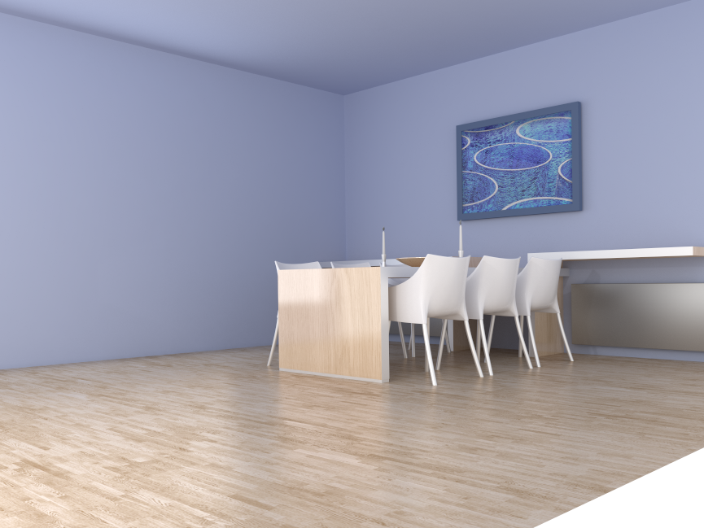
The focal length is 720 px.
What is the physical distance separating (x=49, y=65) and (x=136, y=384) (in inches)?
112

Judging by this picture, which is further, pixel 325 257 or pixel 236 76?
pixel 325 257

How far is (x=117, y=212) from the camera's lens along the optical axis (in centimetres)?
614

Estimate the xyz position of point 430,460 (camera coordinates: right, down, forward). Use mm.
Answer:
(273, 686, 2506)

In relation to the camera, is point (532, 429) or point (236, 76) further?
point (236, 76)

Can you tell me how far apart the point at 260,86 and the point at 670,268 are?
13.7 feet

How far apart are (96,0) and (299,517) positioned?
4.61 m

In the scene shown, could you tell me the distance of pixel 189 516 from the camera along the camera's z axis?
76.3 inches

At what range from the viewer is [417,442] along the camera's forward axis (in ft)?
9.10

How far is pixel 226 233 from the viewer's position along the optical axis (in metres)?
6.91

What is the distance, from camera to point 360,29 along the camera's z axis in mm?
5975

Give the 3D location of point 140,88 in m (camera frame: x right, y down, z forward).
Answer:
(-1.84, -1.52, 6.32)

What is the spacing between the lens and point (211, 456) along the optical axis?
102 inches

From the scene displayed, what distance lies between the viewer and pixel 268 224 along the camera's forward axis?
7.27 meters

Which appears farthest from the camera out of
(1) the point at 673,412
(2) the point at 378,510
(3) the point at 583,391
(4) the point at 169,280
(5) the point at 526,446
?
(4) the point at 169,280

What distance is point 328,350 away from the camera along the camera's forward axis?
4.78 metres

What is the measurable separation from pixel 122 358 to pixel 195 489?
4206 millimetres

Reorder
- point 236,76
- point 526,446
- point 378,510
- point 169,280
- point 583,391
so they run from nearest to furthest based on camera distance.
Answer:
1. point 378,510
2. point 526,446
3. point 583,391
4. point 169,280
5. point 236,76

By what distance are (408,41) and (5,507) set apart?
5.20 meters

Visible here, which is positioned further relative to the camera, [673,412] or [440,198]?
[440,198]

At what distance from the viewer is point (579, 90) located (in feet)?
19.8

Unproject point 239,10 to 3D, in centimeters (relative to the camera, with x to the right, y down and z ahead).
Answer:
(-85, -192, 554)

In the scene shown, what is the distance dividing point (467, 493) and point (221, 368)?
348 cm
